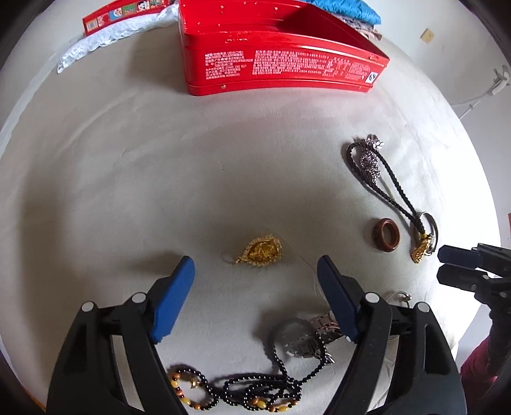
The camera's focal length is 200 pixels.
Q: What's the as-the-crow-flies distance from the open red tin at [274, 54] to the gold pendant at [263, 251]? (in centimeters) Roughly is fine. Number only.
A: 17
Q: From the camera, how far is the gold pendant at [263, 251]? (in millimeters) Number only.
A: 123
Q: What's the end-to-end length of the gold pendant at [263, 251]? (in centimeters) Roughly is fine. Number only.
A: 3
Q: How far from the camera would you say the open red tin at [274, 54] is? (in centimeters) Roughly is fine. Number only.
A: 14
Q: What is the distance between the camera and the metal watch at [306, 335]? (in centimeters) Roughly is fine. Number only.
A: 10
